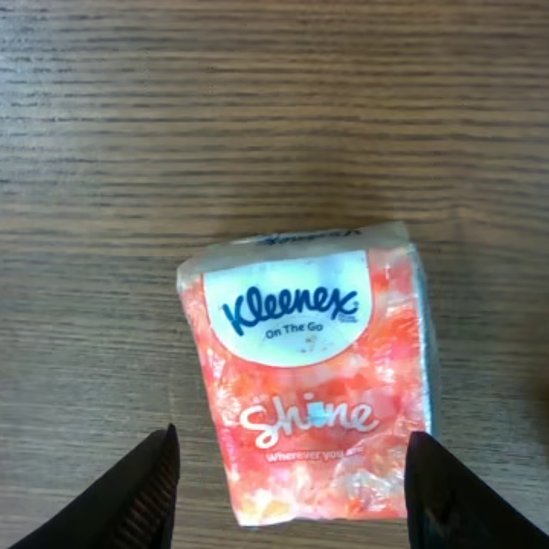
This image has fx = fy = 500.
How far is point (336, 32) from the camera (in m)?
0.116
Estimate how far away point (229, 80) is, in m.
0.120
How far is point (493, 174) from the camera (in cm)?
12.4
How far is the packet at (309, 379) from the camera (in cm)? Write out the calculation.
Actual span: about 5.3 cm
Endpoints: (207, 397), (436, 358)
Apparent span = sqrt((436 - 207)^2 + (397 - 358)^2) = 232 px
Distance from the camera = focal length * actual span / apparent span = 500 * 5.3 / 232 = 11.4 cm
